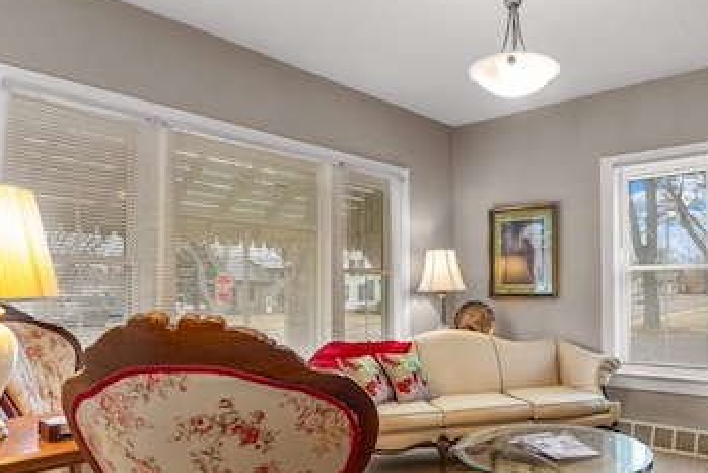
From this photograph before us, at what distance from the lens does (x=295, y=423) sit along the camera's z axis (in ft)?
3.69

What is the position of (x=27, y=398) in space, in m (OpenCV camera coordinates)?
(-1.21, 0.63, 2.39)

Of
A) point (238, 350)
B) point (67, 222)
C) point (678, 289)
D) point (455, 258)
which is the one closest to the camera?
point (238, 350)

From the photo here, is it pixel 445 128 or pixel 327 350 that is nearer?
pixel 327 350

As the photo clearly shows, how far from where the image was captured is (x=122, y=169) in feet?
11.6

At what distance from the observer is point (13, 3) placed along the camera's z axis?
3.27m

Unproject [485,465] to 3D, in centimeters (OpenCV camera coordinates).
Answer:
(58, 101, 238)

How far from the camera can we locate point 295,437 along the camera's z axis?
3.70 feet

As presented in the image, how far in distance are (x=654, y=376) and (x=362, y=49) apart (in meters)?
3.11

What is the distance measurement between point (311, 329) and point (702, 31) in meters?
3.25

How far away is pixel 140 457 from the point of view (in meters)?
1.20

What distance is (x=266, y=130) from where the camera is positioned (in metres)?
4.15

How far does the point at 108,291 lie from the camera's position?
3.42 meters

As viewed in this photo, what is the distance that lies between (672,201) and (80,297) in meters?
3.89

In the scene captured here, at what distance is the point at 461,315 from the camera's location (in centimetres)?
498

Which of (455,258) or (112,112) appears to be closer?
(112,112)

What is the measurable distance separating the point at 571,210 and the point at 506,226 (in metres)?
0.62

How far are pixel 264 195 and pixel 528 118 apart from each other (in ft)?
7.71

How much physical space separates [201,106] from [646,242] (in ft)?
10.6

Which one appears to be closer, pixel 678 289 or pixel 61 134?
pixel 61 134

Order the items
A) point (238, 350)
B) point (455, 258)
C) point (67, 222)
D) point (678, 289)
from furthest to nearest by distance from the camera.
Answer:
point (455, 258), point (678, 289), point (67, 222), point (238, 350)

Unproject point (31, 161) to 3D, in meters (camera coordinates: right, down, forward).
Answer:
(-1.52, -0.33, 3.23)

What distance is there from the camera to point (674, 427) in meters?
3.74
